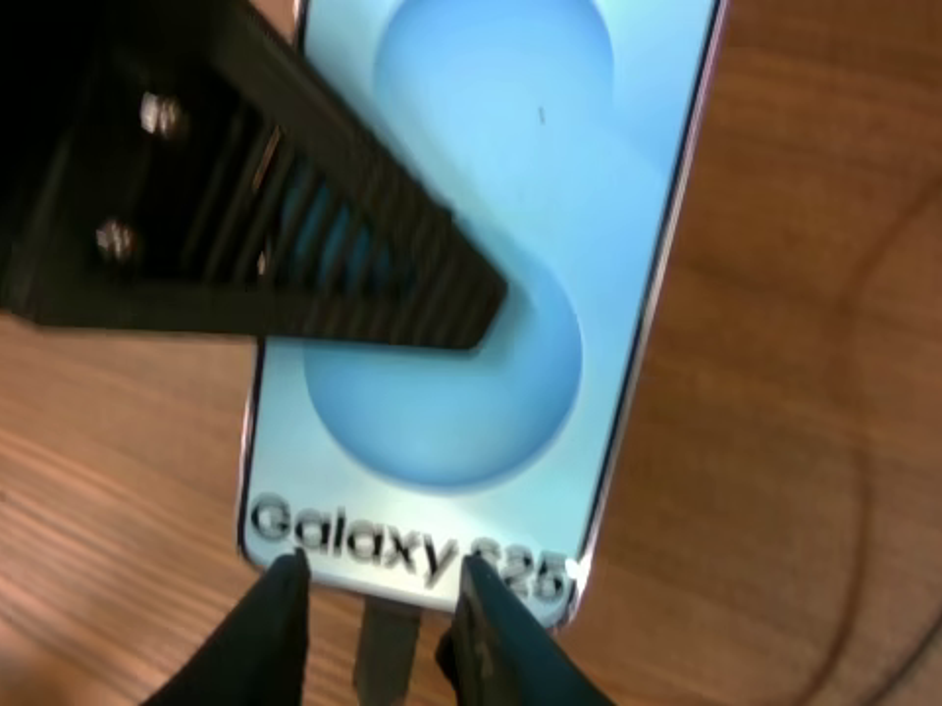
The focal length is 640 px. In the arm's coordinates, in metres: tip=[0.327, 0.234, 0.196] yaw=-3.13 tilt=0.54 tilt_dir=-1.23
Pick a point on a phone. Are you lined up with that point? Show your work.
Phone: pixel (430, 453)
Spot straight below the gripper: (413, 540)
Offset right in the picture ≈ 0.004 m
Offset up in the picture ≈ 0.017 m
Picture right, in the arm's axes = (cos(yaw), sin(yaw)) = (cos(-3.13), sin(-3.13)) = (-1.000, -0.012)
Picture up, in the arm's axes = (-sin(yaw), cos(yaw)) = (0.012, -1.000)
Move = offset right × picture right + offset up × picture up = 0.004 × (-1.000, -0.012) + 0.017 × (0.012, -1.000) = (-0.004, -0.017) m
Target = tip + move = (0.327, 0.234) + (-0.004, -0.017) = (0.323, 0.217) m
Length of the move = √((-0.004)² + (-0.017)²) = 0.017 m
Lined up (within 0.02 m)? 0.017 < 0.02, so yes
